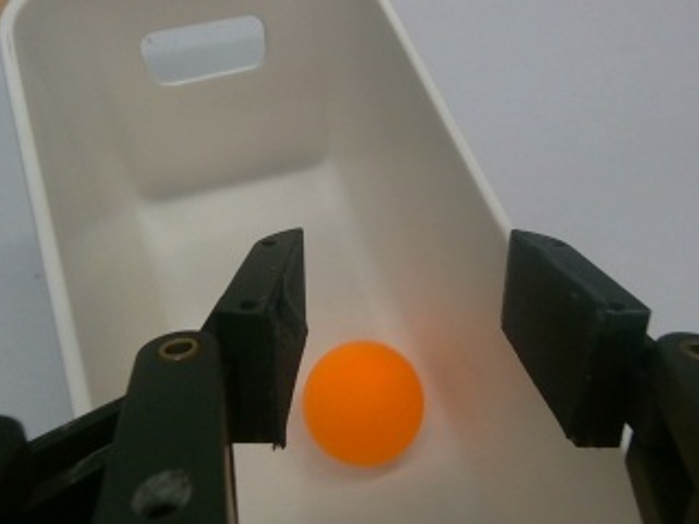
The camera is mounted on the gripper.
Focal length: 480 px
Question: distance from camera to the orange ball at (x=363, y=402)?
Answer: 17 cm, roughly.

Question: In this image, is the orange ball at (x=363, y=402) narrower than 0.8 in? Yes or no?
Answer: no

